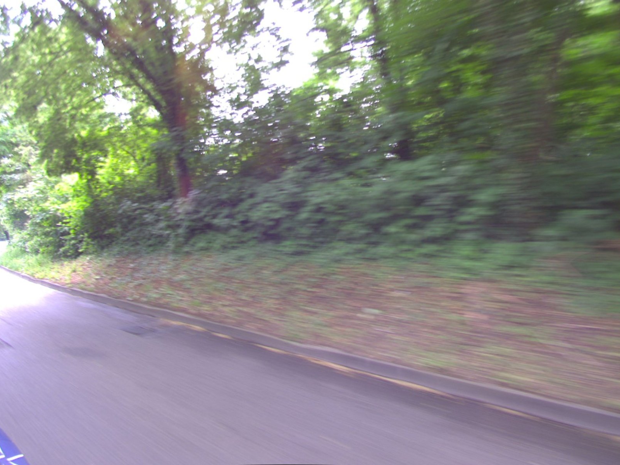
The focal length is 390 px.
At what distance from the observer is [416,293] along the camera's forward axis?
5626mm

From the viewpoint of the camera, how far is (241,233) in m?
9.96

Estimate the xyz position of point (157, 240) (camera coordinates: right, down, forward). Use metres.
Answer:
(-4.85, 0.25, 12.03)

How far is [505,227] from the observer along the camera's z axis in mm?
6138

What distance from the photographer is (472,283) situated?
5.50 meters

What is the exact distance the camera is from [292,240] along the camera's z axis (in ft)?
27.4

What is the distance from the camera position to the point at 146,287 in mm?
8591

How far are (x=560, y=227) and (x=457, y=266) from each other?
5.03 ft

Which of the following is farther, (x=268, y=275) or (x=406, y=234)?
(x=268, y=275)

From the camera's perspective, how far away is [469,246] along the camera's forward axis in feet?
20.3

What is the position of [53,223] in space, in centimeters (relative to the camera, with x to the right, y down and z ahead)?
(-1112, -39, 1619)

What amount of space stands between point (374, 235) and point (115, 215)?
10923 millimetres

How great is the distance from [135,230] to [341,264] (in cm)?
866

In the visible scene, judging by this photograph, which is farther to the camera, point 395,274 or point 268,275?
point 268,275

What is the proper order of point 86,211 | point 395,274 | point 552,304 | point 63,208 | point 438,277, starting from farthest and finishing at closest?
point 63,208 → point 86,211 → point 395,274 → point 438,277 → point 552,304

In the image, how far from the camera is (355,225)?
886cm

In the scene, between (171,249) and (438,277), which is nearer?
(438,277)

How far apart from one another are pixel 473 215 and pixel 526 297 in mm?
1701

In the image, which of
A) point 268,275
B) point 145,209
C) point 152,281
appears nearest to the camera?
point 268,275

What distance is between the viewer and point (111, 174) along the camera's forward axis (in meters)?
15.2

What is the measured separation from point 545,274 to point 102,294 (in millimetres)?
9086

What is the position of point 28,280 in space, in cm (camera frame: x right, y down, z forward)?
(-1033, 172, 1366)

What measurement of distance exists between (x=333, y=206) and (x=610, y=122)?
5.48m
